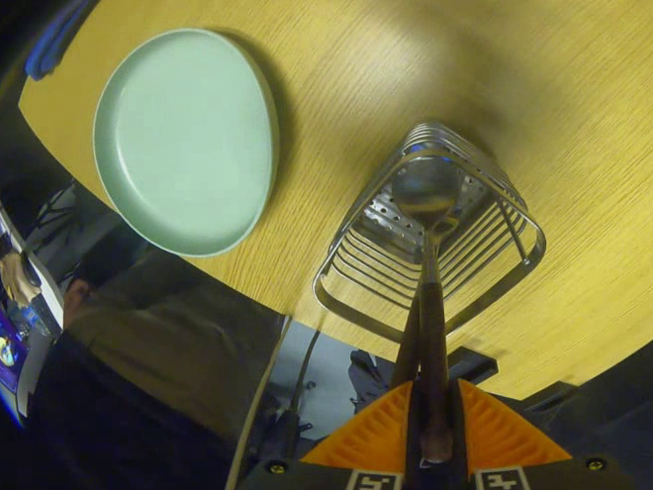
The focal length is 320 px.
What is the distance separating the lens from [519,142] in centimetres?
17.4

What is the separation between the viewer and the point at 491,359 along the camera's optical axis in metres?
0.300

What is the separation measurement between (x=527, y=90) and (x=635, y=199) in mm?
132

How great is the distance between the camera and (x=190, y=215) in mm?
278

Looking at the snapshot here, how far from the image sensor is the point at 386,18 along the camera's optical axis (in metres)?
0.156

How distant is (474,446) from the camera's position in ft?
0.237

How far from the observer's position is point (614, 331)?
0.771 feet

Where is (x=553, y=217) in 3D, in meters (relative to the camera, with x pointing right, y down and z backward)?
(0.163, -0.026, -0.194)

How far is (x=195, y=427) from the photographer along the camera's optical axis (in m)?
0.318

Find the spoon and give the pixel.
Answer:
(426, 191)

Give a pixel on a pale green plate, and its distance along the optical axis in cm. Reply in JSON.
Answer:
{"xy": [187, 141], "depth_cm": 23.9}

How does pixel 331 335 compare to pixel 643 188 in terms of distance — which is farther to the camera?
pixel 331 335

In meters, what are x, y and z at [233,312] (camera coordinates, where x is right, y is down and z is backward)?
(-0.154, 0.116, -0.494)

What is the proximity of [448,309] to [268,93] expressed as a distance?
249 millimetres

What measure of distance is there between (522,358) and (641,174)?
0.261 meters

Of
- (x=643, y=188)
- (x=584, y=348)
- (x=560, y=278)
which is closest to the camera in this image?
(x=643, y=188)

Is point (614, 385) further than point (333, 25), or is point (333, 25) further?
point (614, 385)

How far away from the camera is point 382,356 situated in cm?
34.2

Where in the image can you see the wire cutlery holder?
[365,264]

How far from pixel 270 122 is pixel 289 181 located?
2.37 inches
